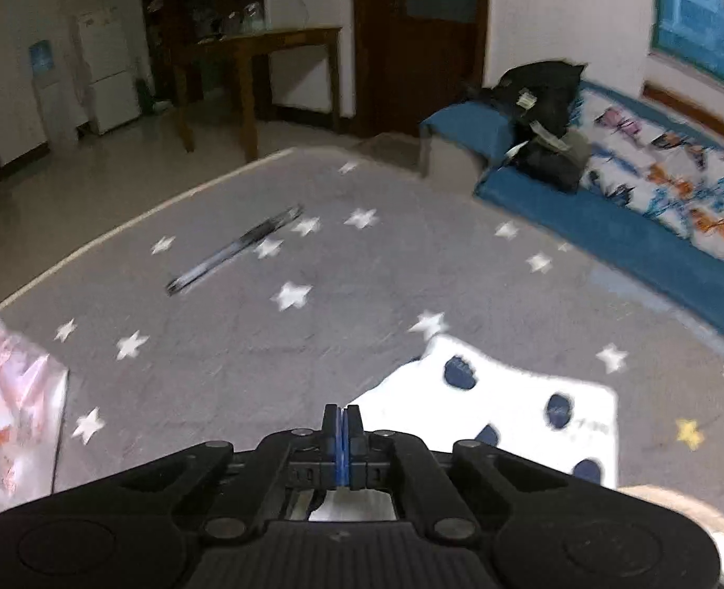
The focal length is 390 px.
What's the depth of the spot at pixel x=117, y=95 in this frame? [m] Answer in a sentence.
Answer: The range from the camera to the spot at pixel x=117, y=95 is 3.11 m.
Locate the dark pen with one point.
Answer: x=235, y=250
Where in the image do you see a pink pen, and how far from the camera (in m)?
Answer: I can't tell, because I don't see any pink pen.
